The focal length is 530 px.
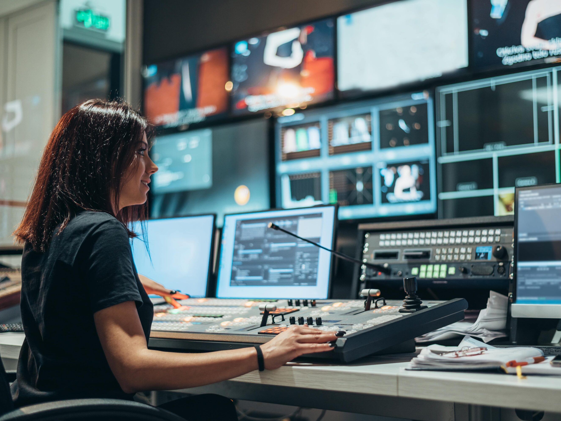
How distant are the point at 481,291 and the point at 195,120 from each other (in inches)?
70.1

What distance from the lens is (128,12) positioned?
324 cm

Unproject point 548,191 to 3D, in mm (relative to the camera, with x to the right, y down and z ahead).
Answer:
(744, -52, 1454)

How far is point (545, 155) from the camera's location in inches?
73.4

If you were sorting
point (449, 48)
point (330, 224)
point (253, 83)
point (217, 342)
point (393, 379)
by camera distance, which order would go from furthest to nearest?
point (253, 83) > point (449, 48) > point (330, 224) > point (217, 342) > point (393, 379)

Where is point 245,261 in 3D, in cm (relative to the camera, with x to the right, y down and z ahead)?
(-13, 18, 191)

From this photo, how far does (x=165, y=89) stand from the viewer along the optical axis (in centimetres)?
296

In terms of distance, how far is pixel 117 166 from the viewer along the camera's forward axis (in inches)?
46.6

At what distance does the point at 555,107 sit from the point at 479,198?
16.1 inches

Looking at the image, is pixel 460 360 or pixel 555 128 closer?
pixel 460 360

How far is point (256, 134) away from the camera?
2560 mm

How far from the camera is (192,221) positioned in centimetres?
213

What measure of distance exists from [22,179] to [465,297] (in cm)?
298

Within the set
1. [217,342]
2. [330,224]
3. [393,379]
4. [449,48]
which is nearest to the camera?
[393,379]

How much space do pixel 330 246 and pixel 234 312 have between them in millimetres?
381

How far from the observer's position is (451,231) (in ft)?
5.53

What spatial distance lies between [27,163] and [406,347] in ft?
9.99

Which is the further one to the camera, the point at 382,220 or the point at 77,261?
the point at 382,220

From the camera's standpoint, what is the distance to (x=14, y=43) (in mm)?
3595

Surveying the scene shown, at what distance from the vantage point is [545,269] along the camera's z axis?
141cm

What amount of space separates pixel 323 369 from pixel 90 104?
2.57ft

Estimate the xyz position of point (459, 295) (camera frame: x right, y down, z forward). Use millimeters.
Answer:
(560, 266, 1641)

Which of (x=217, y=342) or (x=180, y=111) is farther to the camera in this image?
(x=180, y=111)
